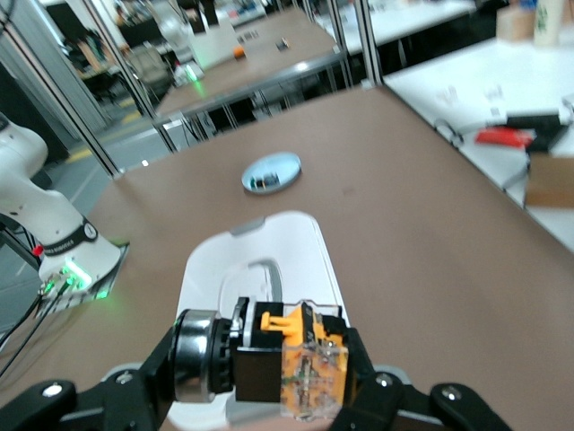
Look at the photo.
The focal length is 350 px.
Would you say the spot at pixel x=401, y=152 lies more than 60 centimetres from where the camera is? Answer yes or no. Yes.
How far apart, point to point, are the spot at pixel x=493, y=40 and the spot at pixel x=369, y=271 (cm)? 123.2
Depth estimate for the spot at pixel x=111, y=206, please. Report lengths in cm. 126.4
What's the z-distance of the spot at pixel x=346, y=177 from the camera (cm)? 92.7
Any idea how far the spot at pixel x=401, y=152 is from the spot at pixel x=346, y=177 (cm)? 16.8
